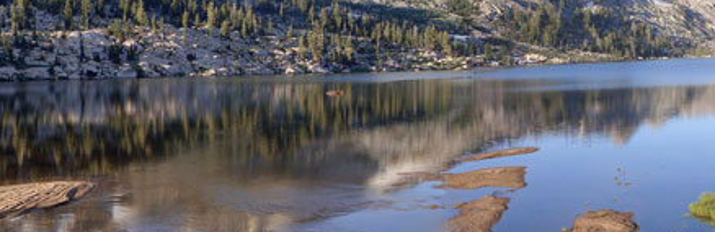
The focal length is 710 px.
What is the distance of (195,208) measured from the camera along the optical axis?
92.6 feet

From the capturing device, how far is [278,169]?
37.8 metres

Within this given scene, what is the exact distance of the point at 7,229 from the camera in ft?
82.2

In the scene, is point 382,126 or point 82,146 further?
point 382,126

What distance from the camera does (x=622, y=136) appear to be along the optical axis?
4935cm

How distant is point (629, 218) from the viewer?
82.5ft

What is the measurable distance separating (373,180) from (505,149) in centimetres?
1339

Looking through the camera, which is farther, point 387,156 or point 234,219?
point 387,156

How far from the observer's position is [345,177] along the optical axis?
35114mm

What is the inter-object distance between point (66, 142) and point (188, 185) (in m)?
20.6

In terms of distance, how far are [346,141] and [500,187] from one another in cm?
1884

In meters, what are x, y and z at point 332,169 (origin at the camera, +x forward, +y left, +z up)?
(37.65, 1.32, -2.80)

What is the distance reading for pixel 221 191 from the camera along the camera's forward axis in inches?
1243

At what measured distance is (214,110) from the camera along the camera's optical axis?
77.9m

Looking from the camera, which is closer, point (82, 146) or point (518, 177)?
point (518, 177)

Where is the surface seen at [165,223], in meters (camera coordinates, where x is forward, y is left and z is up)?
(25.71, 6.88, -3.84)

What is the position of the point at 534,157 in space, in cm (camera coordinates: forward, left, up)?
(4075, -1019, -239)

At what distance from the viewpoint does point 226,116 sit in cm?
6974

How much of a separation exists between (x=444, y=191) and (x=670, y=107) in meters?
50.2

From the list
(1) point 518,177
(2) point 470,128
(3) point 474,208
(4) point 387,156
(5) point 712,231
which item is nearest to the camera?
(5) point 712,231

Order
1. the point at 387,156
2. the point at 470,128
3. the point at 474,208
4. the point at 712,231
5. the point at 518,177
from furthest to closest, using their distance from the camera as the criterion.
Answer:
the point at 470,128 > the point at 387,156 > the point at 518,177 > the point at 474,208 > the point at 712,231

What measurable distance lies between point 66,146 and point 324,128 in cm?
1973

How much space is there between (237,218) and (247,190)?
18.2 ft
